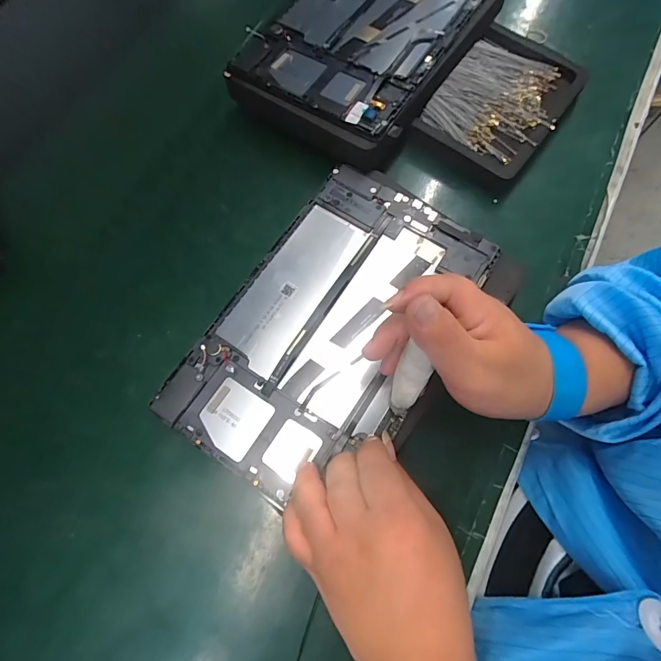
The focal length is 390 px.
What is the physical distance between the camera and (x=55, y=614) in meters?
0.252

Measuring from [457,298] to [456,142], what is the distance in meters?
0.202

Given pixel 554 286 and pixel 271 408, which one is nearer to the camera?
pixel 271 408

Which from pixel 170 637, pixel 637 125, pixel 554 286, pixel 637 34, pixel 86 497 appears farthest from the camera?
pixel 637 34

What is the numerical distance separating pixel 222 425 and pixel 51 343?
169 millimetres

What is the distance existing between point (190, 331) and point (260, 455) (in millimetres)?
115

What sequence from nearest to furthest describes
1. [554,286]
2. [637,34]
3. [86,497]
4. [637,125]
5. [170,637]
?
[170,637] < [86,497] < [554,286] < [637,125] < [637,34]

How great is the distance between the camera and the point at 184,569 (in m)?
0.257

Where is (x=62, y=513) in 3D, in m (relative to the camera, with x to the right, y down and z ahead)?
(-0.186, 0.127, 0.269)

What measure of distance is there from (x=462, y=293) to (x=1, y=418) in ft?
1.110

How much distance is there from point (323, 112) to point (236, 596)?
35.7 centimetres

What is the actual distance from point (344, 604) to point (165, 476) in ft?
0.500

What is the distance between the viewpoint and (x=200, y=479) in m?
0.273

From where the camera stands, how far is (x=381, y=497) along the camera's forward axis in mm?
202

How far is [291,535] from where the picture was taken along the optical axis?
0.709 feet

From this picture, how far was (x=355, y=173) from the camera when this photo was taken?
0.317m

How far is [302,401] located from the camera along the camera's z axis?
0.860 ft

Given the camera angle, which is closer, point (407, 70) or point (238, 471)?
point (238, 471)

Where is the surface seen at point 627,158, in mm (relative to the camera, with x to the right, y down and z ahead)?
(274, -158, 357)

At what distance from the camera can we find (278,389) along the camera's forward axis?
0.266m

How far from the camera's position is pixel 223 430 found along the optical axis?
25.8cm

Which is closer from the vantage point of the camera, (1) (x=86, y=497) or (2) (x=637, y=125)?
(1) (x=86, y=497)

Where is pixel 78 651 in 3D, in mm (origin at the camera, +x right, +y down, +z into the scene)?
(-158, 201, 244)
